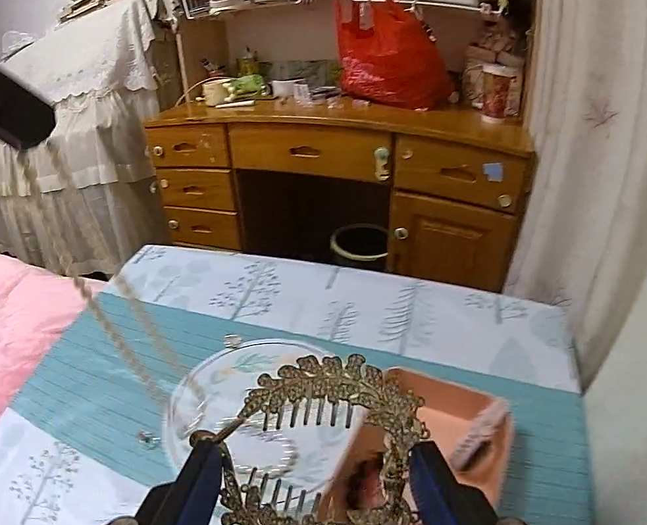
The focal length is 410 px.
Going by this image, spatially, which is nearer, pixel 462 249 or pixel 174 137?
pixel 462 249

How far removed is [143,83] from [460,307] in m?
1.342

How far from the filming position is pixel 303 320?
1.574 feet

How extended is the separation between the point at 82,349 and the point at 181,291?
16.1 centimetres

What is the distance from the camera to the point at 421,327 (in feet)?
1.521

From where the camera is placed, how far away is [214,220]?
1348mm

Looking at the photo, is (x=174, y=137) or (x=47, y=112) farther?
(x=174, y=137)

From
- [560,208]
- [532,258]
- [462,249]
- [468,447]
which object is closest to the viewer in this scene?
[468,447]

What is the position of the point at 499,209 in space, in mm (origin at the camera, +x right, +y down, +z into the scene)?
(447, -151, 962)

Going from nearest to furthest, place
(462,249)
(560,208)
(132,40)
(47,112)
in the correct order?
(47,112) → (560,208) → (462,249) → (132,40)

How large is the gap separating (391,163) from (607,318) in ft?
2.278

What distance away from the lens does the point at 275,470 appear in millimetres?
318

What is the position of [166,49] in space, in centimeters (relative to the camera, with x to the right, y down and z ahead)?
(-56.3, -83.0, 128.4)

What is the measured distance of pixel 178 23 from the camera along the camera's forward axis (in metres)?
1.204

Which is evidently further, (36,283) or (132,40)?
(132,40)

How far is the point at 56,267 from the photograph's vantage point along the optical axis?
5.293 ft

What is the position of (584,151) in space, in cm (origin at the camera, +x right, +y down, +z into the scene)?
(40.4, -19.6, 52.6)

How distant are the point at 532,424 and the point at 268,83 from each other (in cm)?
150.5

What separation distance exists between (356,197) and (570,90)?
1.038 m

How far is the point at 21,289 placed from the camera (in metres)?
0.801

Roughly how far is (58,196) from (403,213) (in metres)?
1.344

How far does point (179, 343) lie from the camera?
1.497ft

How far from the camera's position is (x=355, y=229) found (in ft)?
4.922
